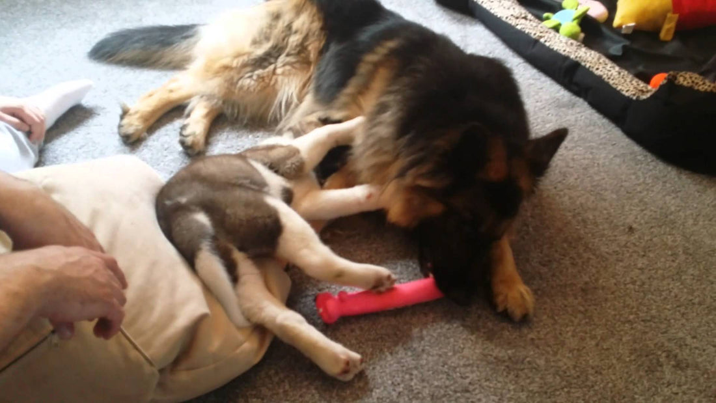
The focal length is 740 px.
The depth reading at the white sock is 175 centimetres.
